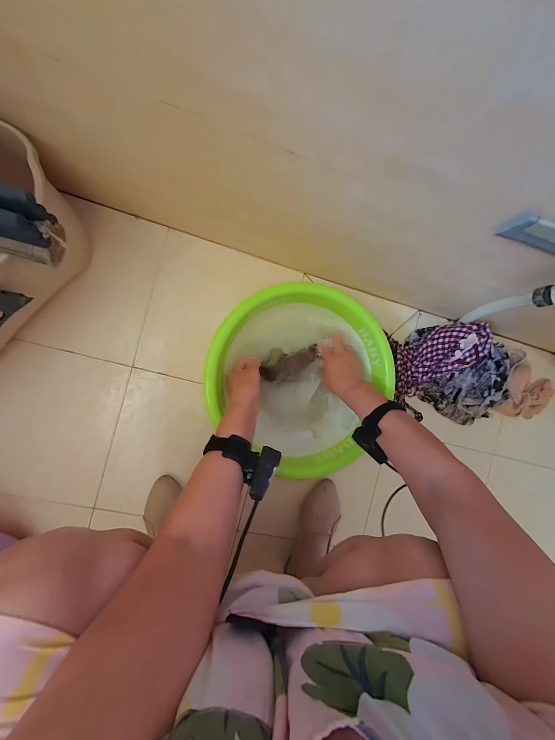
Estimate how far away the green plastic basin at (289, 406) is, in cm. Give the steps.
Edge pixels: (298, 281), (298, 479)
Physical size ≈ 39.9 cm
Apparent size = 479 - 281 = 198 px
Focal length ≈ 250 px
Depth = focal length · physical size / apparent size = 250 · 39.9 / 198 = 50.4 cm
